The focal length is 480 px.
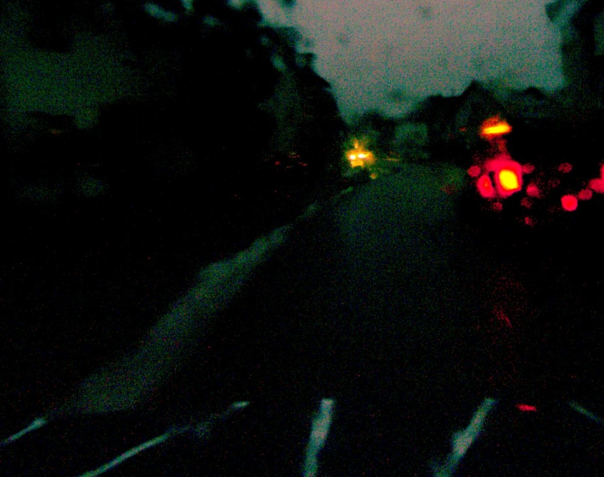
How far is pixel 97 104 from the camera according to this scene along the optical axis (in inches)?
495

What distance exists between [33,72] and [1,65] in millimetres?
832

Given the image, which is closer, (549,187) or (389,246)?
(549,187)

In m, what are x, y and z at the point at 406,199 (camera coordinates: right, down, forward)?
(3.79, -1.38, 16.75)

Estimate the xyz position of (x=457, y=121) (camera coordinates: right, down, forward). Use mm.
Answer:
(18921, -13880, 54698)

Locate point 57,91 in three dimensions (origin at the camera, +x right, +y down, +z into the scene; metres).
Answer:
(-5.67, -3.44, 11.15)

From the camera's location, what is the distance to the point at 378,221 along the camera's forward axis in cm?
1221

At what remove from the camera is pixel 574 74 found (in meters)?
23.4

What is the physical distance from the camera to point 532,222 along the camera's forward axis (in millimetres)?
6448

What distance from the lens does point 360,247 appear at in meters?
8.93

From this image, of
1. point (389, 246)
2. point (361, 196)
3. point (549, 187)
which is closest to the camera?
point (549, 187)

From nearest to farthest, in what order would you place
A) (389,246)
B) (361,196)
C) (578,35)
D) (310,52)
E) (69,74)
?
1. (389,246)
2. (69,74)
3. (361,196)
4. (578,35)
5. (310,52)

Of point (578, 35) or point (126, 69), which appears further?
point (578, 35)

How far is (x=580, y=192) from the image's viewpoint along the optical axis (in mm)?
6265

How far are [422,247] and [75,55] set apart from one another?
9530 mm

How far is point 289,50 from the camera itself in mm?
34291

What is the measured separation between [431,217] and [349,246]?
3.96 meters

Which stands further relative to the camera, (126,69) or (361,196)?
(361,196)

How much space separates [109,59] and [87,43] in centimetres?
97

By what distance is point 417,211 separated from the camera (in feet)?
44.5

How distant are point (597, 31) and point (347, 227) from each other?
2055 centimetres

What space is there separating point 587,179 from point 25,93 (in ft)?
35.6

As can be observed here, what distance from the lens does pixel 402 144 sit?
249 ft
